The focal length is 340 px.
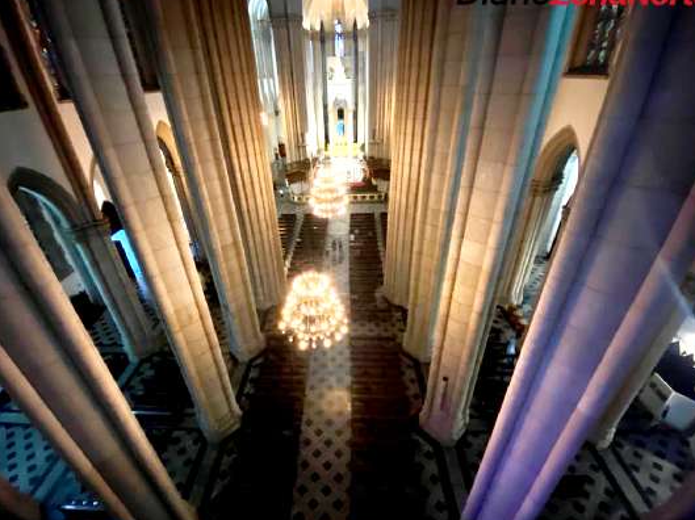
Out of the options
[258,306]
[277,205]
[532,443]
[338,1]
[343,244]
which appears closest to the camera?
[532,443]

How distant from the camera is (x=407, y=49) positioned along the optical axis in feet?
28.3

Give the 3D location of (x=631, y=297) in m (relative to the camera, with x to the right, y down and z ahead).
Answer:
(2.20, 0.29, 2.77)

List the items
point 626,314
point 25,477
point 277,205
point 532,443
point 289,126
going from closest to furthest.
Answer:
point 626,314
point 532,443
point 25,477
point 277,205
point 289,126

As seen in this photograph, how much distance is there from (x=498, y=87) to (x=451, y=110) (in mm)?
2335

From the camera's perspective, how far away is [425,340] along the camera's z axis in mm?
8931

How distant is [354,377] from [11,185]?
861 centimetres

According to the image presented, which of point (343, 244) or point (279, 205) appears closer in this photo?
point (343, 244)

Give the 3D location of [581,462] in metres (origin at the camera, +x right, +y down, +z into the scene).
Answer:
(4.62, 4.04, 6.99)

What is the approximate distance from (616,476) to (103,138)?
34.0ft

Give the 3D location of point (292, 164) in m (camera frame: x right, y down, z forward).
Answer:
(-4.02, -6.82, 24.22)

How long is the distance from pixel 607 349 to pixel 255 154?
8409 mm

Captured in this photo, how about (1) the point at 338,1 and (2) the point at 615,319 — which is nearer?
(2) the point at 615,319

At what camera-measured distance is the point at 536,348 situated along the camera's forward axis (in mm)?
3353

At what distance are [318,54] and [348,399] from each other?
98.3 ft

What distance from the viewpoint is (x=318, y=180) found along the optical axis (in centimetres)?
1447

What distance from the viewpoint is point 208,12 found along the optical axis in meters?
6.99

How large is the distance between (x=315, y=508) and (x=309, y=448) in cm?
116

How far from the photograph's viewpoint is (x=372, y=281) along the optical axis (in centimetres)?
1257

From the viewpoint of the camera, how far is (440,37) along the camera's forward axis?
256 inches

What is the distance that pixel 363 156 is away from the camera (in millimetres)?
28617

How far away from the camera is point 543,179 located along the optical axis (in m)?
9.04
